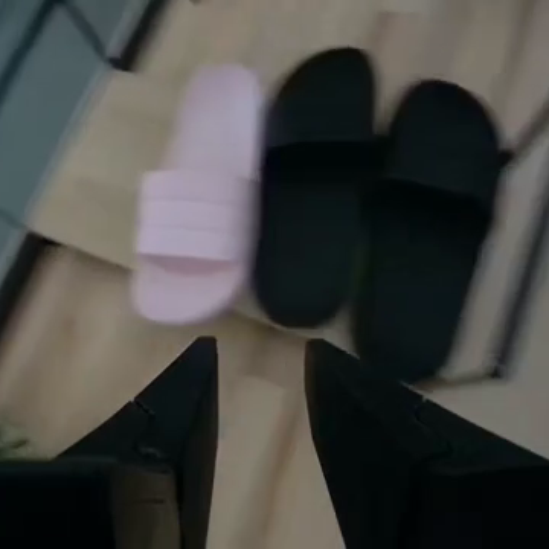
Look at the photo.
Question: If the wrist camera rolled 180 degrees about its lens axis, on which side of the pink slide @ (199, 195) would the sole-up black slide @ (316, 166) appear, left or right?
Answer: left

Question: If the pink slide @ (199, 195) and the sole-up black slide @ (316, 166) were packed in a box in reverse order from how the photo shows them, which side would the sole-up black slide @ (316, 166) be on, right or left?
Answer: left

